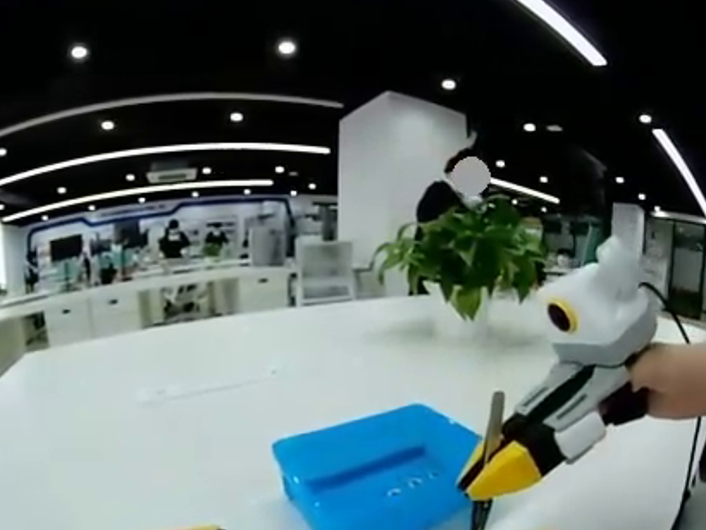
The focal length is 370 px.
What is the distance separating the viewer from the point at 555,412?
0.192m

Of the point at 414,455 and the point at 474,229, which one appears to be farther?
the point at 474,229

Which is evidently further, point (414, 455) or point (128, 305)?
point (128, 305)

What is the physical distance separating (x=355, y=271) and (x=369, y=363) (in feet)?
8.346

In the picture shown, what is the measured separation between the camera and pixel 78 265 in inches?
167.89

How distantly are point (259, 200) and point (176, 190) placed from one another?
1264 mm

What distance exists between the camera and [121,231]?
15.059 feet

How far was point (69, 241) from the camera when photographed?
4155 mm

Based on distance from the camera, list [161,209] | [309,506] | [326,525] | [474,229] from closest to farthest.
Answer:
[326,525], [309,506], [474,229], [161,209]

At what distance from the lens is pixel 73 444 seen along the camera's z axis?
0.326 meters

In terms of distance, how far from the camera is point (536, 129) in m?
3.769

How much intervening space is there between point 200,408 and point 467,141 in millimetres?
3727

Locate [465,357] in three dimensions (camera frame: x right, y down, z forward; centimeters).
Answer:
(22.3, 17.6, 67.3)

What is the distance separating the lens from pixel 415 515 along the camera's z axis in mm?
214

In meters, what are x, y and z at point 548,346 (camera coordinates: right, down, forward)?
(0.452, 0.169, 0.738)

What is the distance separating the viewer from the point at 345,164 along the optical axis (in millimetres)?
3903

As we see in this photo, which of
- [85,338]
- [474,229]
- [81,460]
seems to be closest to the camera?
[81,460]

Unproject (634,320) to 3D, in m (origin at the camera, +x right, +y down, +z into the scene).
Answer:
(0.180, 0.024, 0.181)

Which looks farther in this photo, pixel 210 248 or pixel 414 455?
pixel 210 248

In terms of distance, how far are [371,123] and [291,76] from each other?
919 mm

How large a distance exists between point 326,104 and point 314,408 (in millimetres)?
3934

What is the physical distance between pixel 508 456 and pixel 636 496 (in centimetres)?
21.3

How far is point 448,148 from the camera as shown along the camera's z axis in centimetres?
345.4
